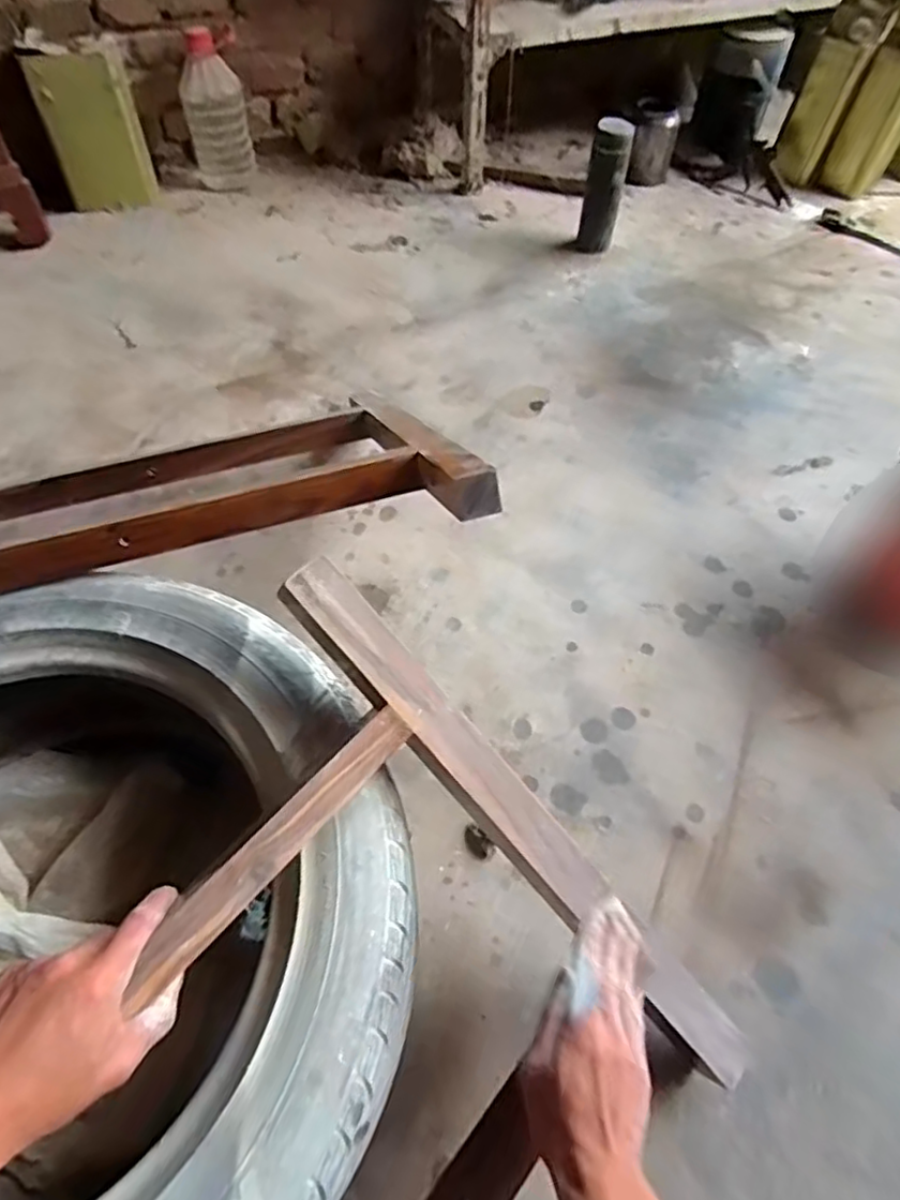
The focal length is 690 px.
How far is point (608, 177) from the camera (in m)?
1.223
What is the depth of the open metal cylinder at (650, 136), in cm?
143.5
